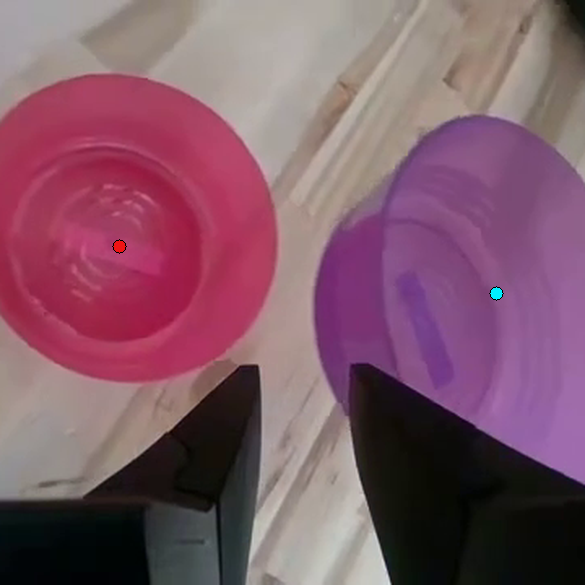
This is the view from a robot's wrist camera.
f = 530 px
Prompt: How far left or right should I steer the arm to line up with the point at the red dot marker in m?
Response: left 0.076

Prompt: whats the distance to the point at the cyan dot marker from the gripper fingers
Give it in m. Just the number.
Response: 0.120

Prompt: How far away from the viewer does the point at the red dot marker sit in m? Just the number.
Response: 0.238

